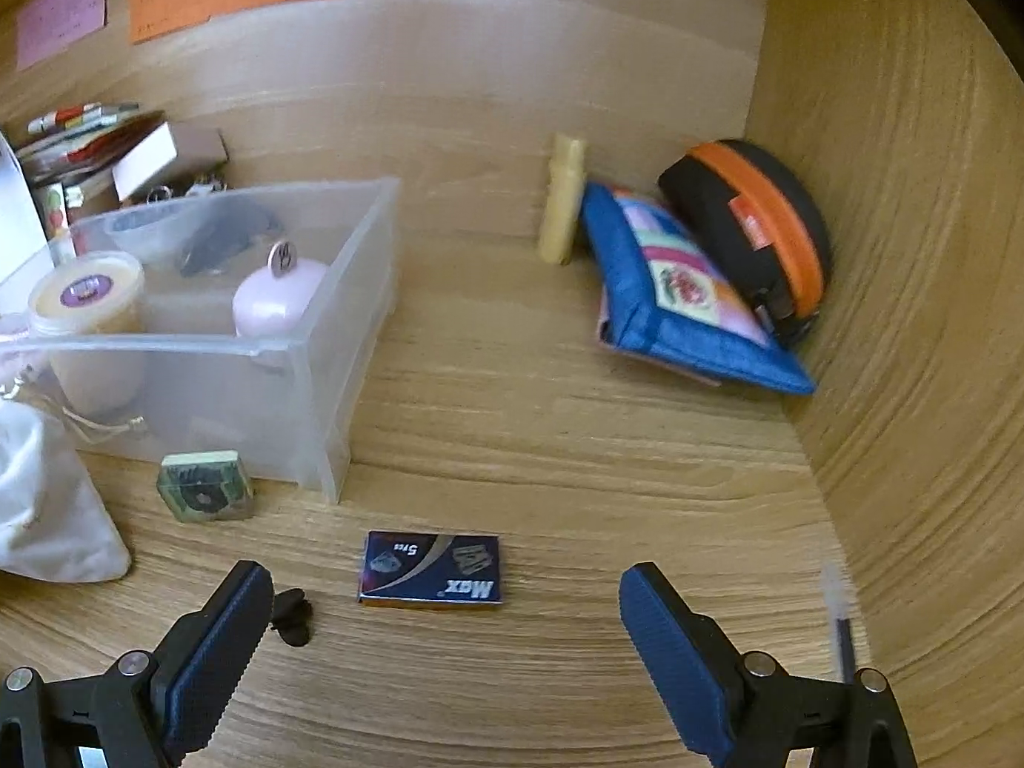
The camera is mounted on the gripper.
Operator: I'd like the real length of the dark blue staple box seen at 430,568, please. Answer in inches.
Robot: 1.9 inches
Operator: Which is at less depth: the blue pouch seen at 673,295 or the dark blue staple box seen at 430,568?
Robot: the dark blue staple box
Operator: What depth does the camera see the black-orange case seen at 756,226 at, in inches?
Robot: 6.9 inches
